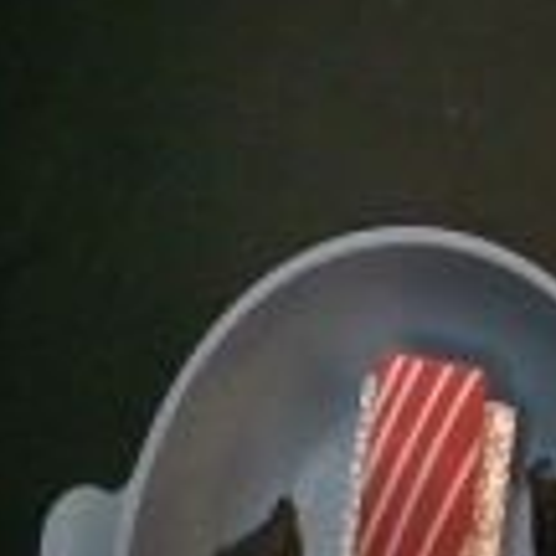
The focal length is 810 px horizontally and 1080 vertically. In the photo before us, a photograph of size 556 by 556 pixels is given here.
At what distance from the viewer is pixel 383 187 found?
22.1 cm

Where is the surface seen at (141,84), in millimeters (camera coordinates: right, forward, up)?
(-38, 245, 41)

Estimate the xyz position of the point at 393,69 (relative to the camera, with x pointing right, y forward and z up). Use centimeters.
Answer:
(3.2, 22.6, 4.3)

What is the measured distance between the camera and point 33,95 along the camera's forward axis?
253 mm

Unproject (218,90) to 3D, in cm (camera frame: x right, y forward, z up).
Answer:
(-1.6, 23.8, 3.9)

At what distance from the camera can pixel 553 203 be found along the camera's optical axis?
0.680ft

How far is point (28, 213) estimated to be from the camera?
24.8cm

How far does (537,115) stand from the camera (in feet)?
0.696

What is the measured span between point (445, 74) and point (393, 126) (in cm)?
1.7

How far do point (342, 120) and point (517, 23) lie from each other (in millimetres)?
51

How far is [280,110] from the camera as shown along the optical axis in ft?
0.763

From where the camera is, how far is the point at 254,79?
0.774 feet

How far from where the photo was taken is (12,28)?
0.257m

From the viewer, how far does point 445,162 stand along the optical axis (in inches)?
8.57

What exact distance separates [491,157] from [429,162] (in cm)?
1.7
